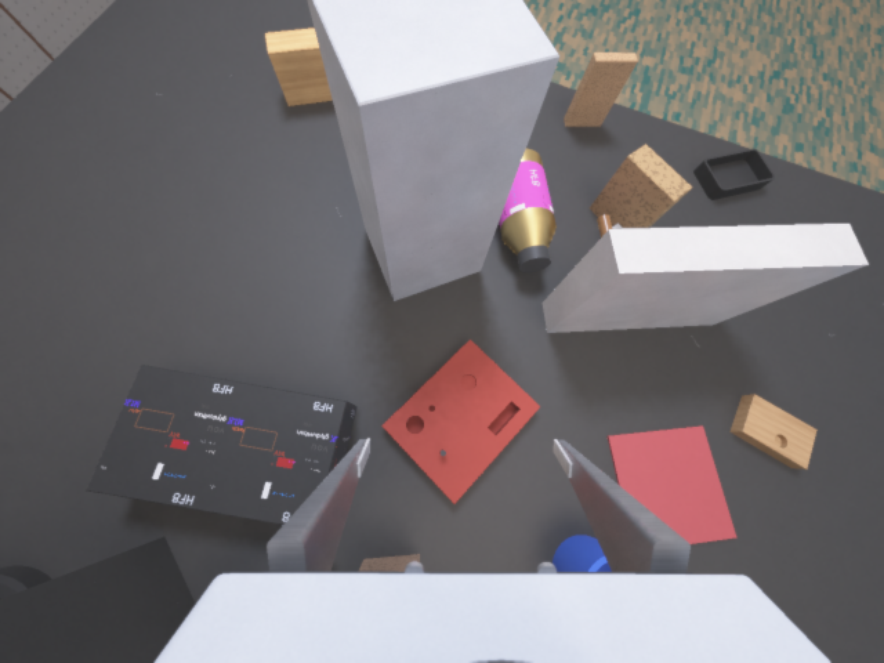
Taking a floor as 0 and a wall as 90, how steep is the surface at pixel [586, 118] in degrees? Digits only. 90
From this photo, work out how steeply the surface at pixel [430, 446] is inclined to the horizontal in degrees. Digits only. 0
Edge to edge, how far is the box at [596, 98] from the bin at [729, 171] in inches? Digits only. 4.8
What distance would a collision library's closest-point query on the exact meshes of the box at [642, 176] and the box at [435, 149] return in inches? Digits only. 5.8
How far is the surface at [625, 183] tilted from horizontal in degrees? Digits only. 90
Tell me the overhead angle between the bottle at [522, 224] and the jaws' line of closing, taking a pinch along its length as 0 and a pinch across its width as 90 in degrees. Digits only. 84
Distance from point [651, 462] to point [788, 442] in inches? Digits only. 4.9
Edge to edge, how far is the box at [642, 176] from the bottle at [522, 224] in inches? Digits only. 2.3
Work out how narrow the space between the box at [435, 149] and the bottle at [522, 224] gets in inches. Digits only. 1.1
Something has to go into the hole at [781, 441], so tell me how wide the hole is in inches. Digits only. 0.5
